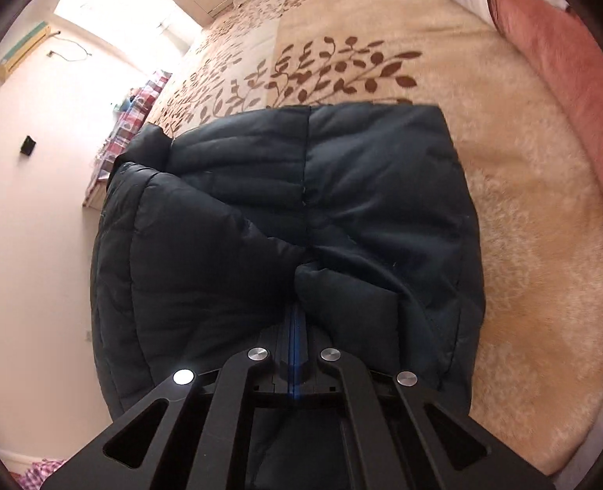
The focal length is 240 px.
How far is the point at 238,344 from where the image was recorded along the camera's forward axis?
0.376 feet

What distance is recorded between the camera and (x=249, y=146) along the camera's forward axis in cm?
15.9

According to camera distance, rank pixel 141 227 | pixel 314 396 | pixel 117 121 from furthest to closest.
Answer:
pixel 117 121, pixel 141 227, pixel 314 396

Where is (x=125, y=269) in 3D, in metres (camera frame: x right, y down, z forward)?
(-0.115, 0.015, 0.127)

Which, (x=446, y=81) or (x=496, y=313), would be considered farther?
(x=446, y=81)

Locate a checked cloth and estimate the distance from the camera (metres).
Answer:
[140, 106], 1.361 metres

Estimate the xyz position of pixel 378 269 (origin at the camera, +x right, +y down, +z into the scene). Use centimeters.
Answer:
(3.9, 1.2, 11.8)

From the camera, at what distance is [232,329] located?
0.384 ft

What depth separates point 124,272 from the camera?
127 mm

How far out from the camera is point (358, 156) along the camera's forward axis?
13.5 centimetres

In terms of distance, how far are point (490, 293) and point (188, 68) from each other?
1027 mm

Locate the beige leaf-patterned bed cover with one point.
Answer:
[535,267]

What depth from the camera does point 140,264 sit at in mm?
125

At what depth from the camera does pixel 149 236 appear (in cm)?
12.6

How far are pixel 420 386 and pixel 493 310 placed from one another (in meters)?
0.091

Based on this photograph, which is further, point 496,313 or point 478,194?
point 478,194

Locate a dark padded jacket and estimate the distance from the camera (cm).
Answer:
[339, 196], 13.7 cm

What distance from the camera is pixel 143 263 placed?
12.5 centimetres

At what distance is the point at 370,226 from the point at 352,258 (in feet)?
0.066

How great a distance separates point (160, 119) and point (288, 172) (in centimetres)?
67.1
